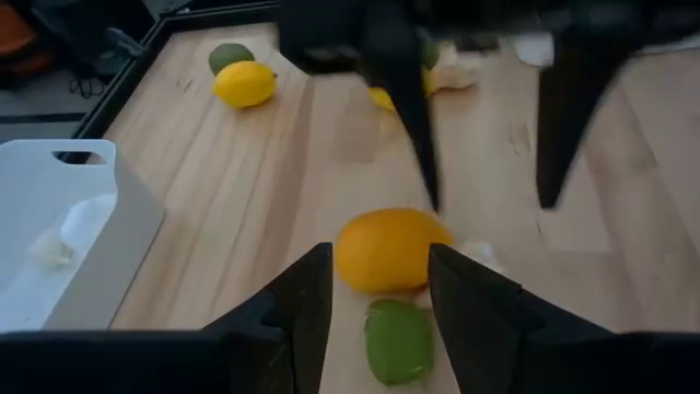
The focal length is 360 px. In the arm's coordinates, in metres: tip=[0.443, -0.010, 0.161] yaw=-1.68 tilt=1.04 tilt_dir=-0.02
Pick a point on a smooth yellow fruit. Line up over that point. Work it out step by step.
Smooth yellow fruit: at (387, 236)
Going straight down, the gripper lands at: (403, 364)
Offset right in the picture ≈ -0.003 m
Offset up in the picture ≈ 0.073 m
Picture right, in the arm's axes = (cos(yaw), sin(yaw)) = (cos(-1.68), sin(-1.68)) = (-0.109, -0.994)
Picture up, in the arm's axes = (-sin(yaw), cos(yaw)) = (0.994, -0.109)
Move = offset right × picture right + offset up × picture up = -0.003 × (-0.109, -0.994) + 0.073 × (0.994, -0.109) = (0.073, -0.005) m
Goal = tip + move = (0.443, -0.010) + (0.073, -0.005) = (0.516, -0.015) m
Distance to move = √(0.073² + (-0.005)²) = 0.073 m
Lined up before the move (within 0.02 m)? 0.073 ≥ 0.02, so no
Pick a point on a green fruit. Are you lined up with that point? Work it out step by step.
Green fruit: at (397, 324)
Going straight down, the gripper lands at: (403, 364)
Offset right in the picture ≈ -0.001 m
Offset up in the picture ≈ 0.022 m
Picture right, in the arm's axes = (cos(yaw), sin(yaw)) = (cos(-1.68), sin(-1.68)) = (-0.109, -0.994)
Picture up, in the arm's axes = (-sin(yaw), cos(yaw)) = (0.994, -0.109)
Move = offset right × picture right + offset up × picture up = -0.001 × (-0.109, -0.994) + 0.022 × (0.994, -0.109) = (0.022, -0.001) m
Goal = tip + move = (0.443, -0.010) + (0.022, -0.001) = (0.465, -0.011) m
Distance to move = √(0.022² + (-0.001)²) = 0.022 m
Lined up (within 0.02 m)? 0.022 ≥ 0.02, so no
